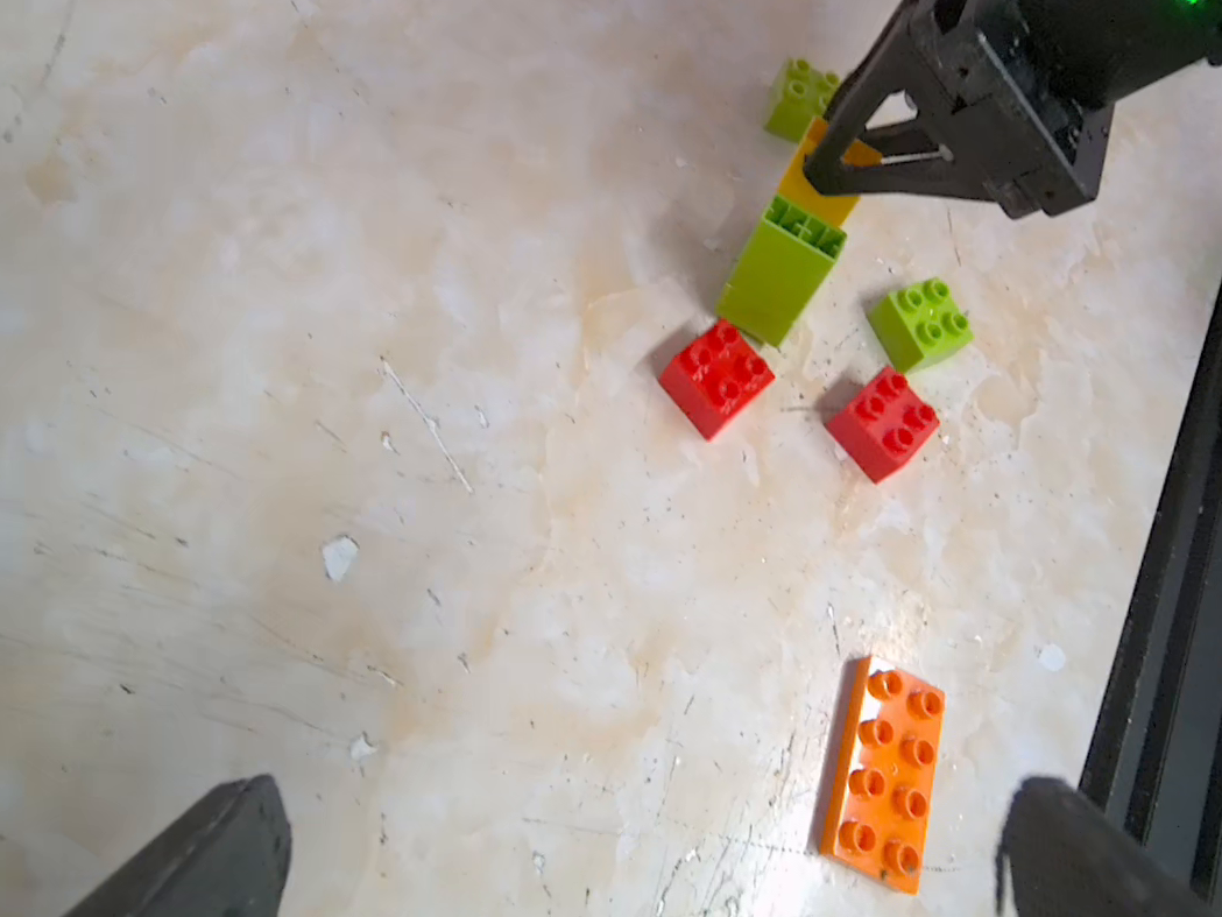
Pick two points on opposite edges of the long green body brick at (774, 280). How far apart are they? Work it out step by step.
Physical size ≈ 5.3 cm
Endpoints: (745, 331), (812, 215)
Size in the image = √((812 - 745)² + (331 - 215)²) = 134 px
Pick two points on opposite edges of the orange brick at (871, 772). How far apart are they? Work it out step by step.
Physical size ≈ 3.5 cm
Endpoints: (833, 766), (932, 782)
Size in the image = √((932 - 833)² + (782 - 766)²) = 100 px
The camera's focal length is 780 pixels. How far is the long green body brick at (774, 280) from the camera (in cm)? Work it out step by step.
Distance from the camera = focal length · physical size / size in the image = 780 · 5.3 / 134 = 30.9 cm
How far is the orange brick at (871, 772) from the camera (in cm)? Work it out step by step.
Distance from the camera = focal length · physical size / size in the image = 780 · 3.5 / 100 = 27.3 cm
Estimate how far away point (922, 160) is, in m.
0.28
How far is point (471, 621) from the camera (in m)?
0.26
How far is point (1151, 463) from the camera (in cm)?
37.2
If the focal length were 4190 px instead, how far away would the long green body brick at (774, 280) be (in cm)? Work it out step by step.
Distance from the camera = focal length · physical size / size in the image = 4190 · 5.3 / 134 = 165.7 cm
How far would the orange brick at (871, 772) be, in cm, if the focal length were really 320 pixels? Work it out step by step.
Distance from the camera = focal length · physical size / size in the image = 320 · 3.5 / 100 = 11.2 cm
